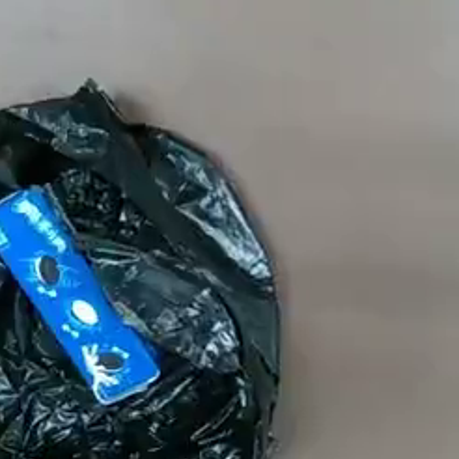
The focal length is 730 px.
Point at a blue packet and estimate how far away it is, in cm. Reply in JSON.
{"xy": [23, 226], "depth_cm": 52.7}
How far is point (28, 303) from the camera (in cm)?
60.2
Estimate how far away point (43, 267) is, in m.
0.537
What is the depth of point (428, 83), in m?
0.565
